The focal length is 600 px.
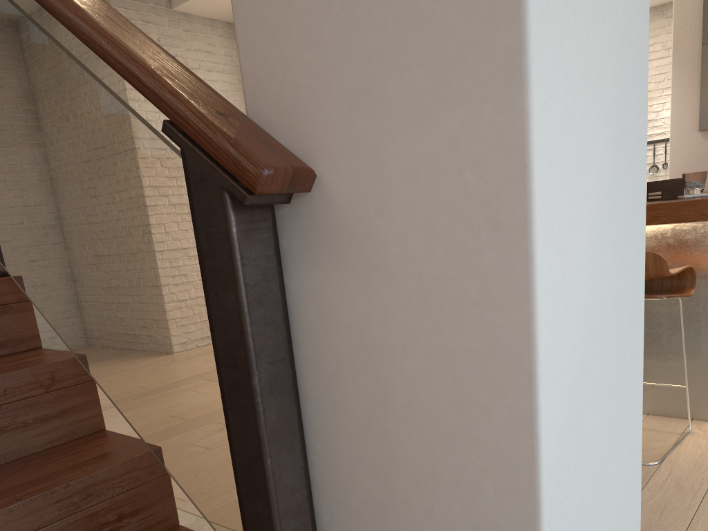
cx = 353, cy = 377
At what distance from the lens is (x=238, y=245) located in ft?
2.81

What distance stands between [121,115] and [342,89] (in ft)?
1.44

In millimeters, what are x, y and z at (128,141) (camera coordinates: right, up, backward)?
(-377, 396, -1009)

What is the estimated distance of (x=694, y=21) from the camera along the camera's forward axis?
3911 mm

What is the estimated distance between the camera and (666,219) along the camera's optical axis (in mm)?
2088

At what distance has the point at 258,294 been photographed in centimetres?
89

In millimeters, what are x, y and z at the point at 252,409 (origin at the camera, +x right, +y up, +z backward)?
(-155, -49, -922)

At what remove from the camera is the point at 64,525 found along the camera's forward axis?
1152 mm

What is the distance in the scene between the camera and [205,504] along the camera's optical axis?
45.4 inches

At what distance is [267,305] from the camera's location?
909mm

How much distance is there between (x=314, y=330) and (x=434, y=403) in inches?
9.0

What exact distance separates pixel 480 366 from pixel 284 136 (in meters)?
0.43

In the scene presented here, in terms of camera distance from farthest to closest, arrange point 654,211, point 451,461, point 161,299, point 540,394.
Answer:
point 654,211, point 161,299, point 451,461, point 540,394

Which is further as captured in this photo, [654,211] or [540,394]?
[654,211]

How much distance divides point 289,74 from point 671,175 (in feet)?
13.8

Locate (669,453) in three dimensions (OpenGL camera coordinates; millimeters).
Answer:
(1188, -284, -2268)

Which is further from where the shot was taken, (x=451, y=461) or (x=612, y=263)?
(x=612, y=263)

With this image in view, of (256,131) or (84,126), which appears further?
(84,126)

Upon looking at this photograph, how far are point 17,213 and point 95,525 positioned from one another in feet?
2.34

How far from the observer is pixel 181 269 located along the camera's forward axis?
101 centimetres

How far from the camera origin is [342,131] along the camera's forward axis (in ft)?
2.62

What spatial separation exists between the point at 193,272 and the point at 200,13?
204 inches

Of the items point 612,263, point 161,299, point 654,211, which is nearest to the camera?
point 612,263
